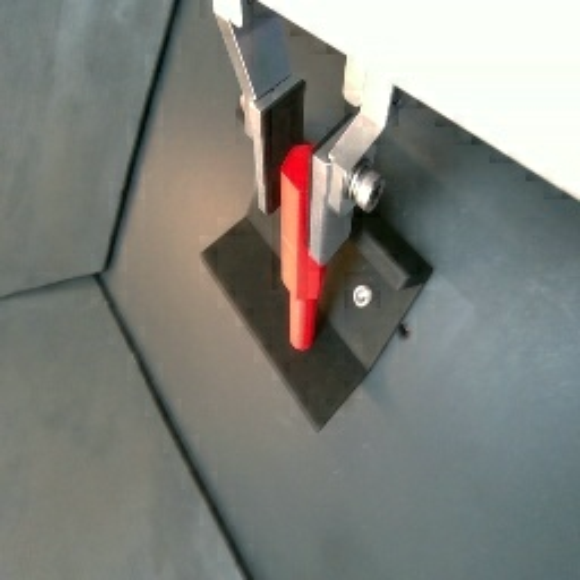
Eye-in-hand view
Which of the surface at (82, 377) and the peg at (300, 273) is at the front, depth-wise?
The peg at (300, 273) sits closer.
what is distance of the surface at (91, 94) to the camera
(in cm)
Looks like 31.6 cm.
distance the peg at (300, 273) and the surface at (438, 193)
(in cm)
My estimate is 8.4 cm.
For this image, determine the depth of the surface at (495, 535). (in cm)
It's roughly 18.0 cm from the lens.
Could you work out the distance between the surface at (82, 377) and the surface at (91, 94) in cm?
Roughly 20.4 cm.
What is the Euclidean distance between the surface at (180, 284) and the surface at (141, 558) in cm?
Roughly 17.5 cm in a straight line.
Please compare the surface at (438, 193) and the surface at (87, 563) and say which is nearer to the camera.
That would be the surface at (438, 193).
